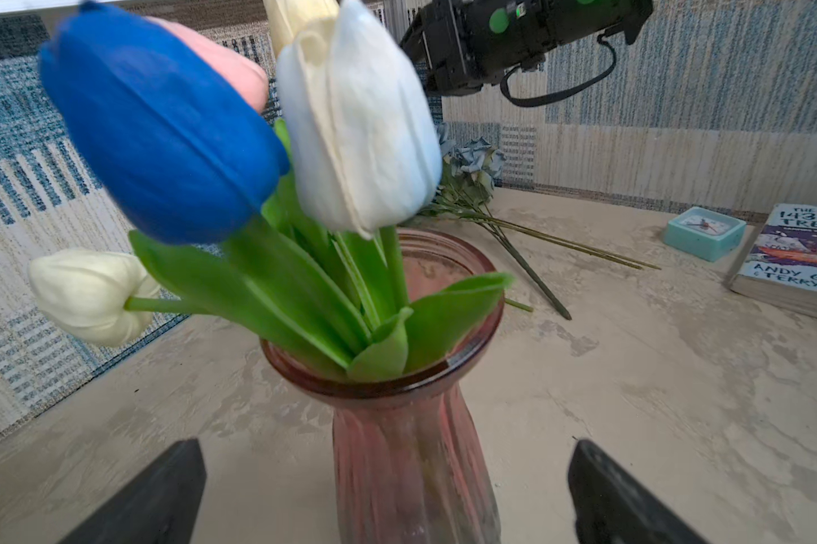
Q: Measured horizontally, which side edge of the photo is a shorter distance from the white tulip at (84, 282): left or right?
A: Left.
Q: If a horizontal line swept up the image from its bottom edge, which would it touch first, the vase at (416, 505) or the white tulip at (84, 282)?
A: The vase.
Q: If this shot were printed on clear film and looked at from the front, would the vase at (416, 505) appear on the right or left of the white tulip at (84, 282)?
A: Right.
